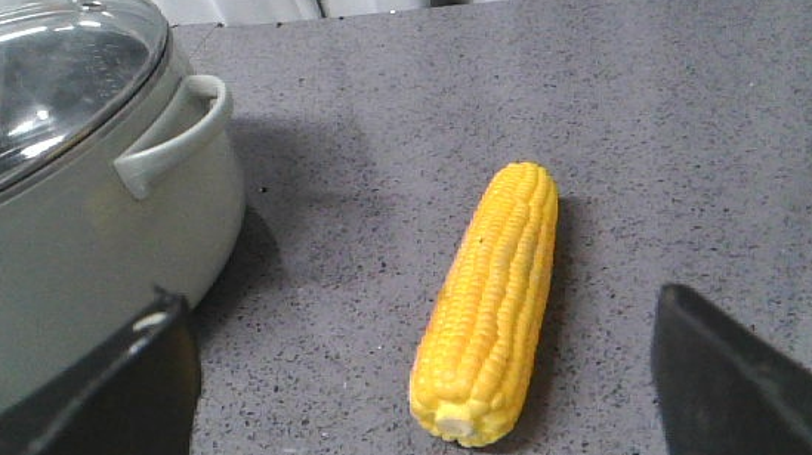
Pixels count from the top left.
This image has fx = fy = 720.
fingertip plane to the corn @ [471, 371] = 141 mm
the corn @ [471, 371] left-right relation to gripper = right
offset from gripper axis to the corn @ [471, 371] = 22 mm to the right / 117 mm down
